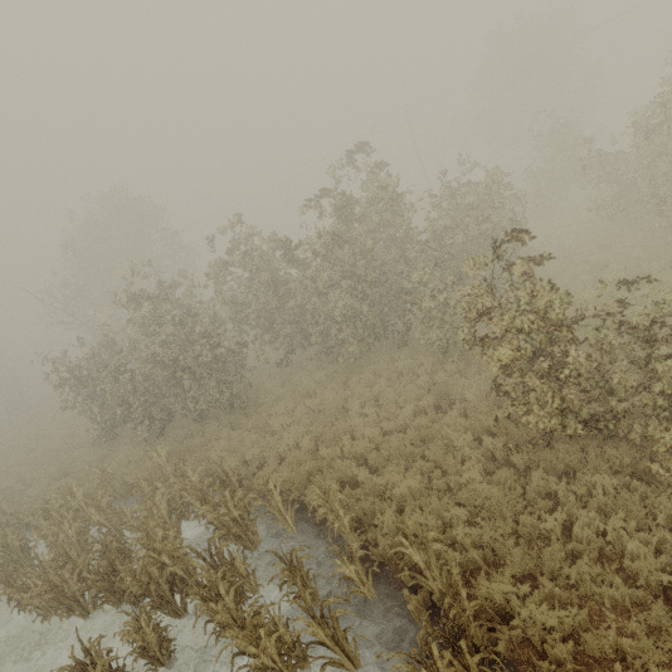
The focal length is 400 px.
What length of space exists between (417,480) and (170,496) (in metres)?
6.57

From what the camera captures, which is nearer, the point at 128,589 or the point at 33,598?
the point at 128,589

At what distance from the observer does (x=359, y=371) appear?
15.0 metres

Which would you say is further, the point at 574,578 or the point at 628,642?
the point at 574,578

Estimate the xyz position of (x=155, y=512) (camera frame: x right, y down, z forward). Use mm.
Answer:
(-4551, 4435, 10210)

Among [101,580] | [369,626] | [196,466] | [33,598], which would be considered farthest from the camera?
[196,466]

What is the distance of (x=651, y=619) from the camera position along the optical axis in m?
5.26

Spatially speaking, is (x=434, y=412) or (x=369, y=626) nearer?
(x=369, y=626)

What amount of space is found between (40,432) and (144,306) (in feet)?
53.6

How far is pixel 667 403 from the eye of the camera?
253 inches

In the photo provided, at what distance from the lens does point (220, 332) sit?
15519mm

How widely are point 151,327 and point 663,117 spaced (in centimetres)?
2047

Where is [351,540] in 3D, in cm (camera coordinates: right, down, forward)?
(30, 399, 801)

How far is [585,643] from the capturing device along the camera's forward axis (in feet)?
17.3

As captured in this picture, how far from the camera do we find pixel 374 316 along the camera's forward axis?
45.4 ft

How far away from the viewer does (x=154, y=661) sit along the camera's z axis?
24.6 feet

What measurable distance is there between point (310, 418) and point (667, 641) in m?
9.73

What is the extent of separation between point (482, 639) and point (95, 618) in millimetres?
9035

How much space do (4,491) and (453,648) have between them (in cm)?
2111

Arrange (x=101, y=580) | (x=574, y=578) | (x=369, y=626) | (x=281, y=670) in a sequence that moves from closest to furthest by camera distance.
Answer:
(x=574, y=578) → (x=281, y=670) → (x=369, y=626) → (x=101, y=580)

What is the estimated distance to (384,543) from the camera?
772cm

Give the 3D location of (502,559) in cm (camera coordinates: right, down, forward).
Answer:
(274, 367, 680)

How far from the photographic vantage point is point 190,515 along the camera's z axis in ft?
38.9
